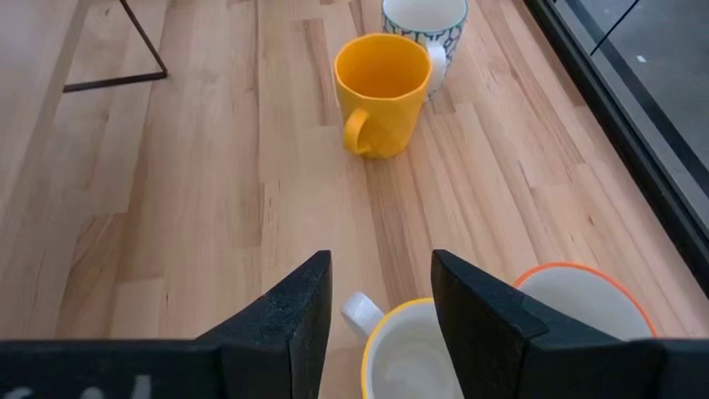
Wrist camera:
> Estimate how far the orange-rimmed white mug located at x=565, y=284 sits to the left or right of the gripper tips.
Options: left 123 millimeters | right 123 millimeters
right 123 millimeters
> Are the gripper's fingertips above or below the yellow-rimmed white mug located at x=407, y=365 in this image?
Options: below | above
above
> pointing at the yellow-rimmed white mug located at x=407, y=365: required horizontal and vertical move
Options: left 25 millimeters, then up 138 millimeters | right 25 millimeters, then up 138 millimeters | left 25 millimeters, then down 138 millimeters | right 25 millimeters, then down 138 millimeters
right 25 millimeters, then down 138 millimeters
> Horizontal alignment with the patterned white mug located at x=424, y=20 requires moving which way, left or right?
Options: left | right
right
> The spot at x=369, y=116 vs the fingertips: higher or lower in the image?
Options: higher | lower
higher
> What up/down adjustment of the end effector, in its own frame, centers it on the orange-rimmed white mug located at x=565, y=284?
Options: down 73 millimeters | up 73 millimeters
down 73 millimeters
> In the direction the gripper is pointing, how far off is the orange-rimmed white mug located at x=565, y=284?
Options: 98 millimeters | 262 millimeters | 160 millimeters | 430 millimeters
98 millimeters
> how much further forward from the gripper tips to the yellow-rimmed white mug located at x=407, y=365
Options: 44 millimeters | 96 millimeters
96 millimeters
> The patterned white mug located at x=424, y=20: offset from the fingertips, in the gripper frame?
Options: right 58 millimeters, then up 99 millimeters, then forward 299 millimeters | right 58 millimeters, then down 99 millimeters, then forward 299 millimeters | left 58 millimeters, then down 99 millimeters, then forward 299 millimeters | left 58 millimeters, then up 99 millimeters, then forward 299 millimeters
right 58 millimeters, then up 99 millimeters, then forward 299 millimeters
